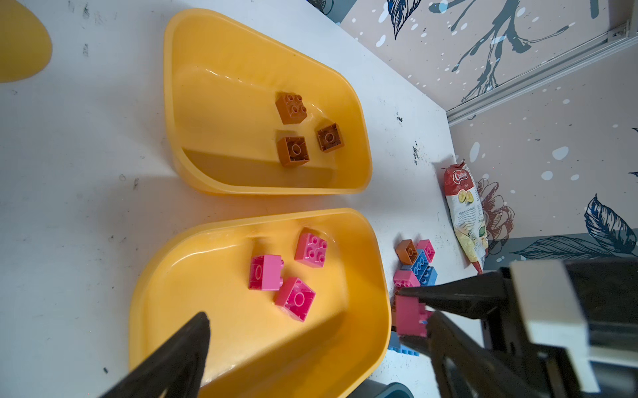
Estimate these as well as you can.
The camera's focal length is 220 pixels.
Input: Distance, please: fingertips to the small brown lego at pixel (x=291, y=108). Answer in mm.
Output: 258 mm
Input: The pink lego at pixel (x=266, y=266) sits on which side of the fingers, left or right?
Output: left
Input: If I'm looking through this camera, how far away is the studded pink cube at pixel (x=311, y=246) (mm)?
Output: 272 mm
